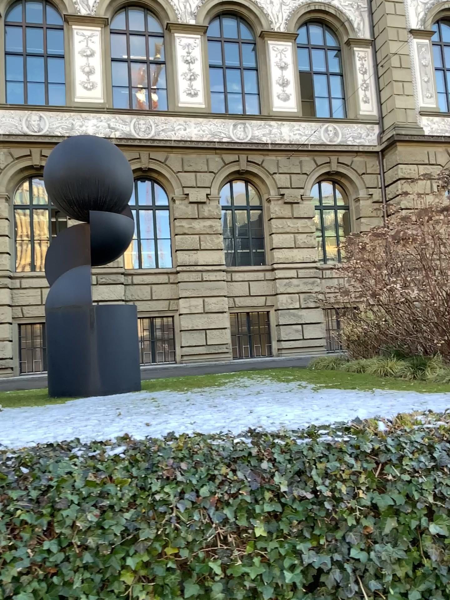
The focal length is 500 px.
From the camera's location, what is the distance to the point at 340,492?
2223mm

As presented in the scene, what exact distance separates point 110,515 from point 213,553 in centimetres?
45

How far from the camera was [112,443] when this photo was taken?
2.44 metres

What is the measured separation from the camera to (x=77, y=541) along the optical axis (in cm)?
193

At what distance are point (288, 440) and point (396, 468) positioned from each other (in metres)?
0.52

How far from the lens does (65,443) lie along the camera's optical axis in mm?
2465

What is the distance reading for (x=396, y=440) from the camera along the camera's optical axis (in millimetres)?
2477

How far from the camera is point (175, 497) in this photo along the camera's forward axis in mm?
2070

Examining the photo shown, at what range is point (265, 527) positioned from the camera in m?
2.08

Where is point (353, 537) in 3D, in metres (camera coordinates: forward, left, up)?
(2.14, -0.56, -1.05)

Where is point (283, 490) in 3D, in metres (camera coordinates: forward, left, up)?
(2.14, -0.26, -0.84)

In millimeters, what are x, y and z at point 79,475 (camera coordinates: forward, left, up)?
(2082, 604, -764)

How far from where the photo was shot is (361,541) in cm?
214

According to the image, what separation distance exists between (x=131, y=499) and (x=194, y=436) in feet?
1.86

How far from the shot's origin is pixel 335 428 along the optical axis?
2648 millimetres
